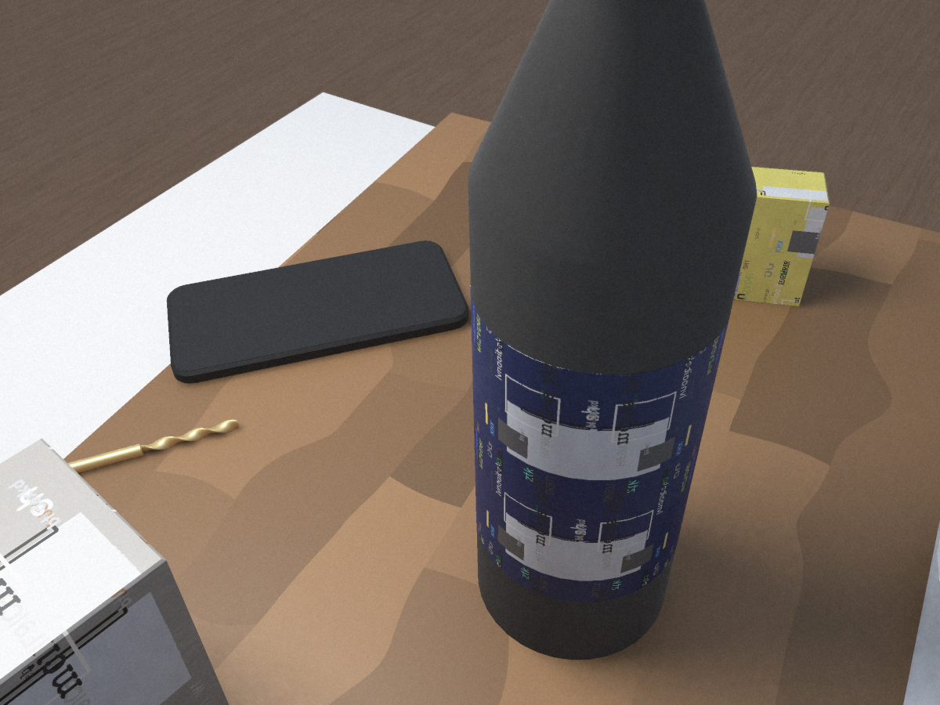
Operator: I need to know which is nearer the camera, the phone seen at column 312, row 310 or the spot at pixel column 5, row 635.
Robot: the spot at pixel column 5, row 635
Operator: For this image, is the spot at pixel column 783, row 166 less than 11 feet away from the camera? Return a boolean.
Robot: true
Operator: how far away is the spot at pixel column 172, row 52 from the camera in this shot
Answer in feet. A rough figure will do.
Robot: 8 feet
Operator: If I'm looking through this camera, how far away is the spot at pixel column 329, row 57? Answer in feet. A rough figure will do.
Robot: 8 feet
Operator: depth from camera for the spot at pixel column 822, row 13
Answer in feet. A rough figure will do.
Robot: 8 feet
Operator: Which is farther out, the spot at pixel column 199, row 278 or the spot at pixel column 612, row 12?
Robot: the spot at pixel column 199, row 278
